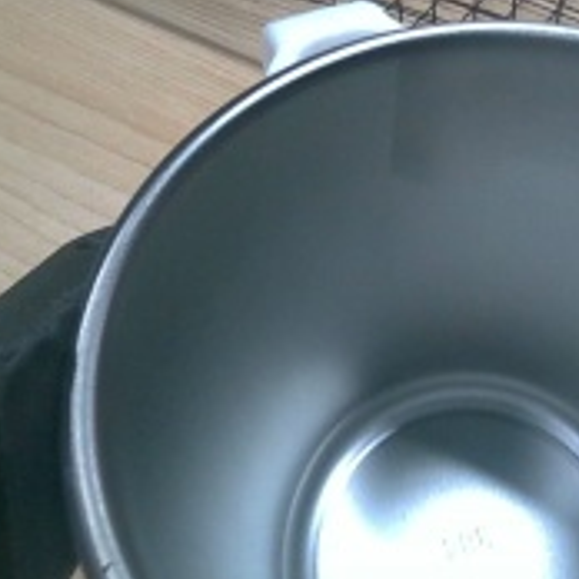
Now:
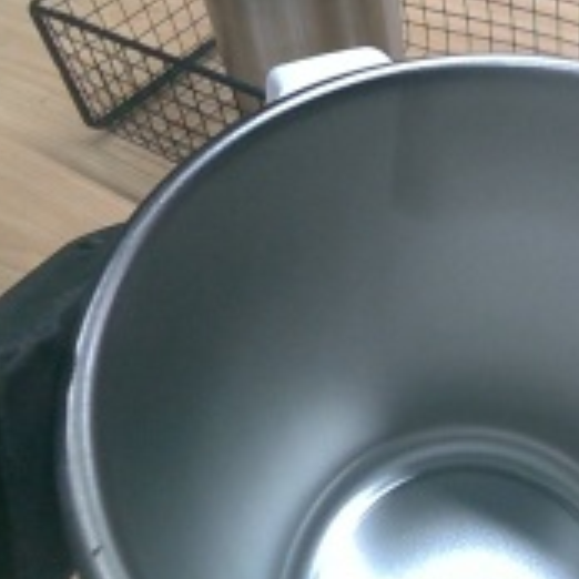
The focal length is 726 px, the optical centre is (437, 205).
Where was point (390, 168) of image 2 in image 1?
moved
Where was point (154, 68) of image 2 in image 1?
out of view
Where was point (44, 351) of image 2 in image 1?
on the gripper
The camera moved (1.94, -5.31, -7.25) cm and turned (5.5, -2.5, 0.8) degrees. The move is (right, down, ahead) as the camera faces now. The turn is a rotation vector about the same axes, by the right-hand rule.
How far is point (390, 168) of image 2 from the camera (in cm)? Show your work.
In image 1: it moved, so can't triangulate
Depth ≈ 9.2 cm
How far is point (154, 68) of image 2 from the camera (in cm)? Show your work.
In image 1: out of view, so can't triangulate
Depth ≈ 43.6 cm
